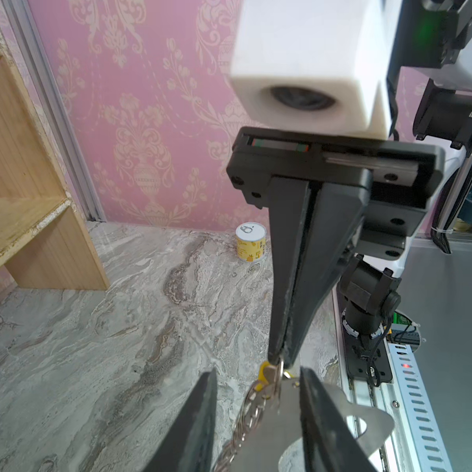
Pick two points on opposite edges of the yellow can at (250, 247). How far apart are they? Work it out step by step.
Actual span ≈ 9.2 cm
Edge pixels: (250, 222), (250, 261)
Span in pixels = 261 - 222 = 39 px
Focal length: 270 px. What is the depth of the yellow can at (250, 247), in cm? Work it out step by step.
Depth = focal length × actual span / span in pixels = 270 × 9.2 / 39 = 63.7 cm
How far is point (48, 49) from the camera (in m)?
0.622
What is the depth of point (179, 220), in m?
0.841
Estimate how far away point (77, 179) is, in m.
0.772
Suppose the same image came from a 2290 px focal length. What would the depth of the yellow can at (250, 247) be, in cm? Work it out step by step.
Depth = focal length × actual span / span in pixels = 2290 × 9.2 / 39 = 540.2 cm
